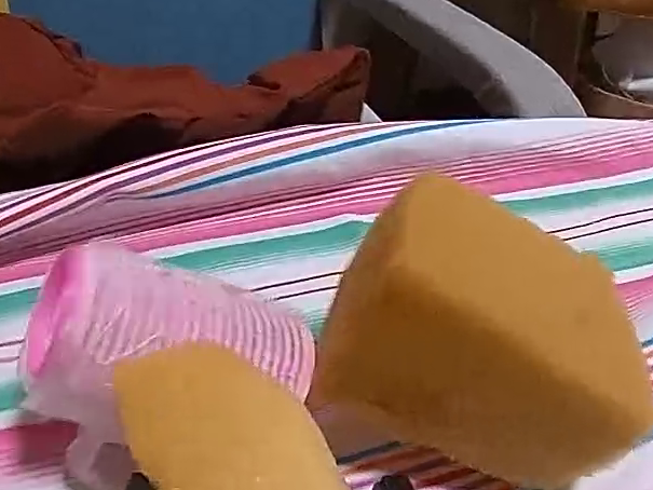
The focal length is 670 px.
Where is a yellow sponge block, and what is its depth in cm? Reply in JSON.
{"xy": [488, 343], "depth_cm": 13.9}
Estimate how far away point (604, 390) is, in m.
0.140
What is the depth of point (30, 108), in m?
0.358
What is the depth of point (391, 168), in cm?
26.7
